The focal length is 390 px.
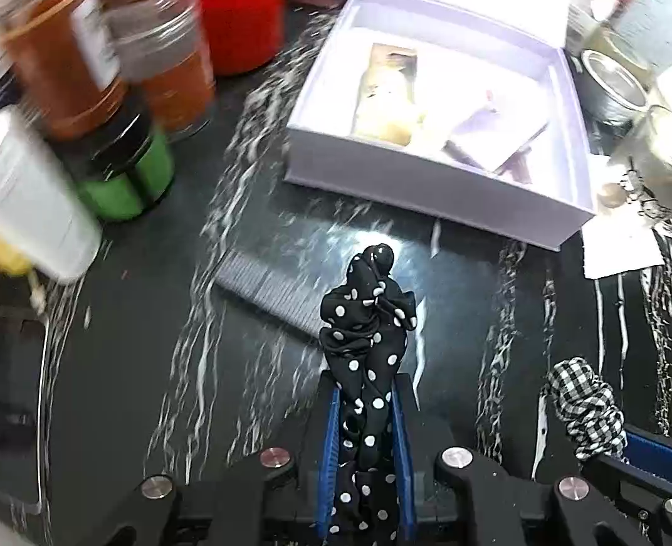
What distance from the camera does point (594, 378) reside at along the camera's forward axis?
0.438 ft

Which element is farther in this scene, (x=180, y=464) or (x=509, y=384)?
(x=509, y=384)

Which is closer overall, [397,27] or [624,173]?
[624,173]

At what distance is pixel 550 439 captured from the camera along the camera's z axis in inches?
8.63

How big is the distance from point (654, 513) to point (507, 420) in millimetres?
140

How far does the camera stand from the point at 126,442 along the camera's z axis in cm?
20.2

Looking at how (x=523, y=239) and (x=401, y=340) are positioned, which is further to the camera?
(x=523, y=239)

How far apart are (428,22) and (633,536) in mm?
422

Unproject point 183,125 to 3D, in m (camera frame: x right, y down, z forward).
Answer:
(-0.123, -0.118, 0.276)

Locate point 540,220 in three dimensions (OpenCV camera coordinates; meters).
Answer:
(0.145, -0.038, 0.246)

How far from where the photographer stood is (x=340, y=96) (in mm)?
311

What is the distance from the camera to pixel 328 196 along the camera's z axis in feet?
0.905

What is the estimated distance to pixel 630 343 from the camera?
0.817ft

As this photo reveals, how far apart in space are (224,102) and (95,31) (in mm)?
162

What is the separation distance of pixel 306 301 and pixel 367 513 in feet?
0.466

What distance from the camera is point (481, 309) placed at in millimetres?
251

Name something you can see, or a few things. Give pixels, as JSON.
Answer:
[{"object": "jars", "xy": [68, 47]}]

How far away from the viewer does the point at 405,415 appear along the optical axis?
9.4cm
